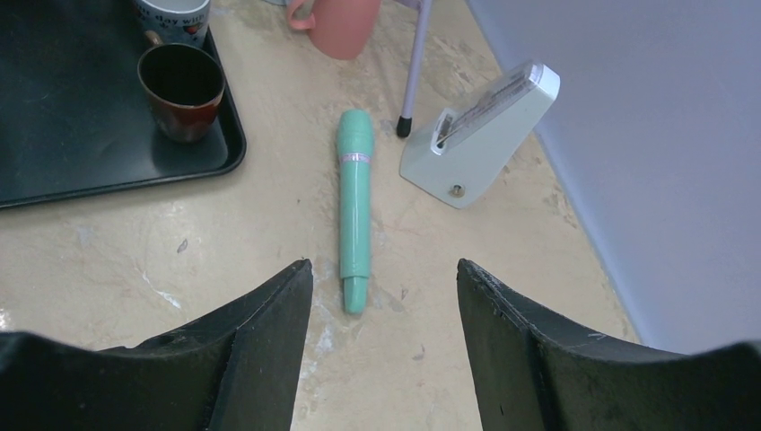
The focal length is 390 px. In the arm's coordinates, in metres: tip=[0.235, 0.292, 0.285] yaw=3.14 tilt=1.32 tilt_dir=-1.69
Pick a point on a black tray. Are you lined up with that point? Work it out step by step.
Black tray: at (85, 147)
Spot straight below the gripper: (263, 369)
Gap right in the image ≈ -0.193 m
Gap up in the image ≈ 0.184 m
Image right, in the arm's axes = (cos(yaw), sin(yaw)) = (cos(3.14), sin(3.14)) = (-1.000, 0.002)
Image up, in the arm's axes = (-sin(yaw), cos(yaw)) = (-0.002, -1.000)
Move = gap right × image right + gap up × image up = -0.193 × (-1.000, 0.002) + 0.184 × (-0.002, -1.000) = (0.193, -0.184) m
New position = tip + move = (0.235, 0.292) + (0.193, -0.184) = (0.428, 0.108) m
Distance to move = √(0.193² + (-0.184)²) = 0.267 m
Lined up (within 0.02 m)? 0.267 ≥ 0.02, so no
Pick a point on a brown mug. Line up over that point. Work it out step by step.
Brown mug: at (180, 75)
Spot straight below the gripper: (263, 369)
Gap right in the image ≈ -0.125 m
Gap up in the image ≈ 0.246 m
Image right, in the arm's axes = (cos(yaw), sin(yaw)) = (cos(3.14), sin(3.14)) = (-1.000, 0.002)
Image up, in the arm's axes = (-sin(yaw), cos(yaw)) = (-0.002, -1.000)
Move = gap right × image right + gap up × image up = -0.125 × (-1.000, 0.002) + 0.246 × (-0.002, -1.000) = (0.125, -0.246) m
New position = tip + move = (0.235, 0.292) + (0.125, -0.246) = (0.360, 0.046) m
Distance to move = √(0.125² + (-0.246)²) = 0.276 m
Lined up already (within 0.02 m)? 0.276 ≥ 0.02, so no
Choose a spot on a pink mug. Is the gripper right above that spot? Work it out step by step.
Pink mug: at (339, 24)
Spot straight below the gripper: (263, 369)
Gap right in the image ≈ 0.020 m
Gap up in the image ≈ 0.396 m
Image right, in the arm's axes = (cos(yaw), sin(yaw)) = (cos(3.14), sin(3.14)) = (-1.000, 0.002)
Image up, in the arm's axes = (-sin(yaw), cos(yaw)) = (-0.002, -1.000)
Move = gap right × image right + gap up × image up = 0.020 × (-1.000, 0.002) + 0.396 × (-0.002, -1.000) = (-0.021, -0.396) m
New position = tip + move = (0.235, 0.292) + (-0.021, -0.396) = (0.214, -0.104) m
Distance to move = √((-0.021)² + (-0.396)²) = 0.397 m
Lined up (within 0.02 m)? 0.397 ≥ 0.02, so no
